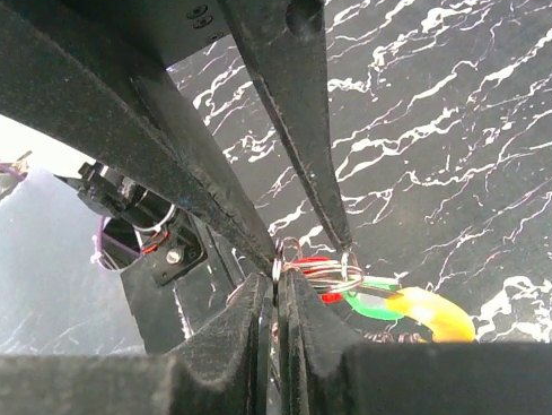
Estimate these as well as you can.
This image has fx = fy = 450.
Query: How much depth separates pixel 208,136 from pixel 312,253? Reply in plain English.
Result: Close to 309 mm.
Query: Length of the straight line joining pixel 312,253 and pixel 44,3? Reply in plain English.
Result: Close to 390 mm.
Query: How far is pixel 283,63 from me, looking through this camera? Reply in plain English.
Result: 94 mm.
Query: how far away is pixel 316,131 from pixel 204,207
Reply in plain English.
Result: 35 mm
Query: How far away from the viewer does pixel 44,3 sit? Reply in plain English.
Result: 78 mm, roughly.
